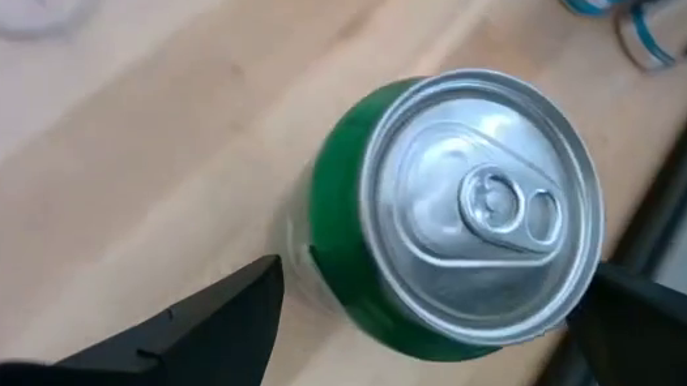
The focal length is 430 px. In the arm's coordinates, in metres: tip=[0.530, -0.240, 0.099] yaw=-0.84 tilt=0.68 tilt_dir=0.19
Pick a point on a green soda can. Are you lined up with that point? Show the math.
Green soda can: pixel (449, 219)
Spot straight below the gripper: (417, 278)
Error right in the picture ≈ -0.007 m (as if seen from straight overhead; perspective puts the point's pixel right of the landing spot)
Error up in the picture ≈ 0.010 m
Picture right, in the arm's axes = (cos(yaw), sin(yaw)) = (cos(-0.84), sin(-0.84)) = (0.667, -0.745)
Picture up, in the arm's axes = (-sin(yaw), cos(yaw)) = (0.745, 0.667)
Move = error right · picture right + error up · picture up = -0.007 · (0.667, -0.745) + 0.010 · (0.745, 0.667) = (0.003, 0.012) m
New position = tip + move = (0.530, -0.240) + (0.003, 0.012) = (0.533, -0.228) m
Length of the move = √(0.003² + 0.012²) = 0.012 m
Lined up (within 0.02 m)? 0.012 < 0.02, so yes
